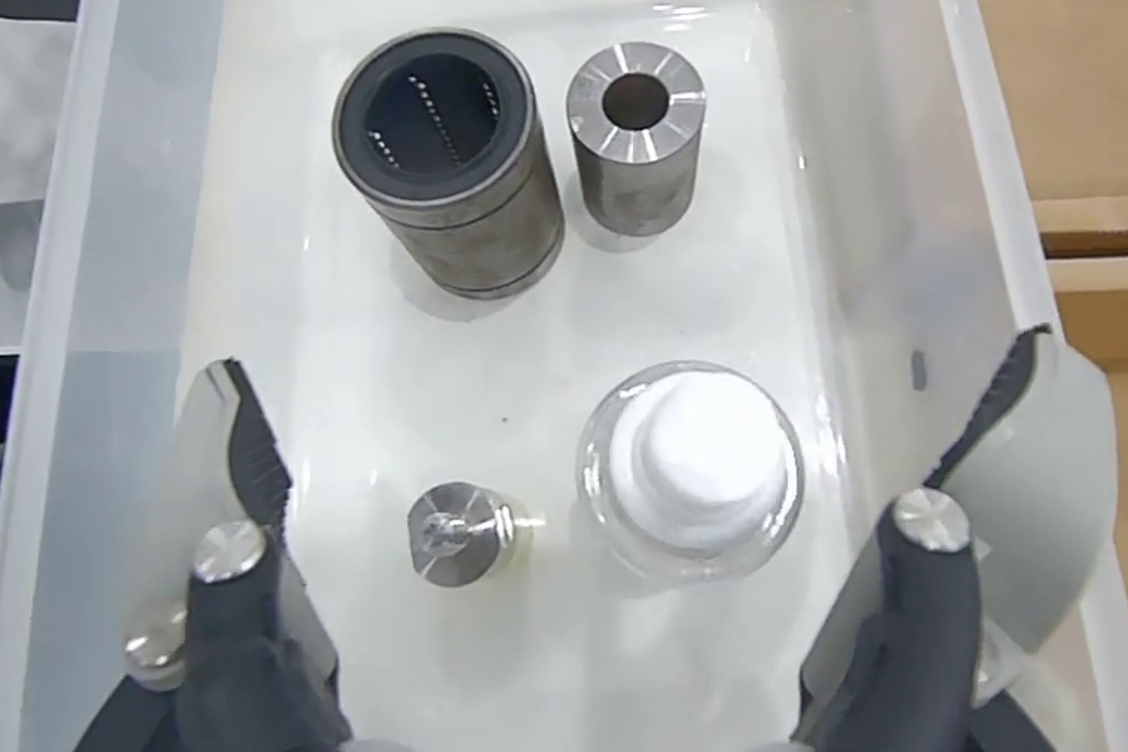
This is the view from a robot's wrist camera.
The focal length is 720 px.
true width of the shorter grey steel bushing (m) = 0.034
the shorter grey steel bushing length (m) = 0.059
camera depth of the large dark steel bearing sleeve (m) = 0.169
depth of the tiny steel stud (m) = 0.169
